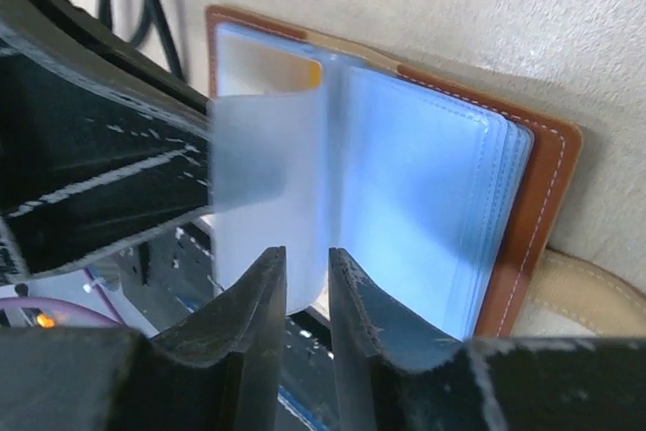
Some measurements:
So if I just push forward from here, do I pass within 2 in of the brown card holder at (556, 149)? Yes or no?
No.
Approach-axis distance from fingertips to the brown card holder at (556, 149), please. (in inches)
0.4 in.
